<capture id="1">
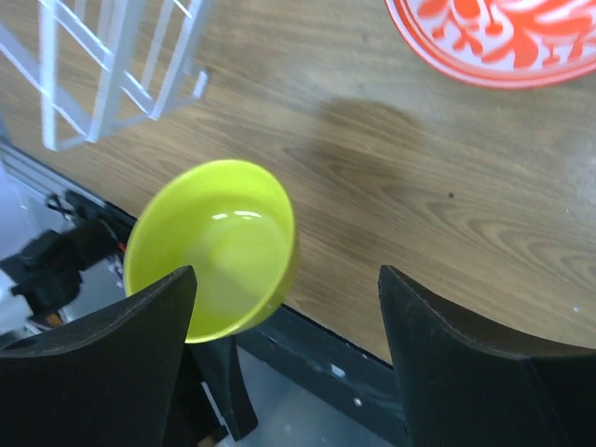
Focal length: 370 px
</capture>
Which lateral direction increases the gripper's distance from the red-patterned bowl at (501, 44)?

Left.

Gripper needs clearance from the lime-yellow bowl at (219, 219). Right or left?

Right.

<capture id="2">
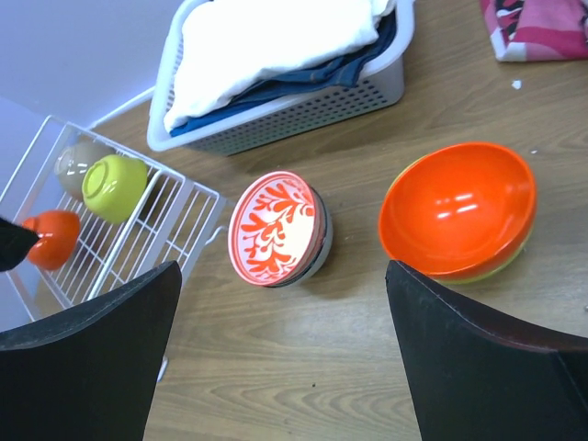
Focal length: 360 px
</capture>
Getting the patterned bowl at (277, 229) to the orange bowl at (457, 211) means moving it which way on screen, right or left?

Right.

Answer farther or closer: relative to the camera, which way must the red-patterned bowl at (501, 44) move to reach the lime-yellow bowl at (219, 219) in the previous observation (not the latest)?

Farther.

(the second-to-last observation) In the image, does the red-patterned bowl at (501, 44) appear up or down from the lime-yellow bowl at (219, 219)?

Up.

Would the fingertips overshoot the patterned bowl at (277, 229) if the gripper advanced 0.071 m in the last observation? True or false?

False.

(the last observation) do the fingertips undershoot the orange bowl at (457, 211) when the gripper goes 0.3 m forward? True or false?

False.

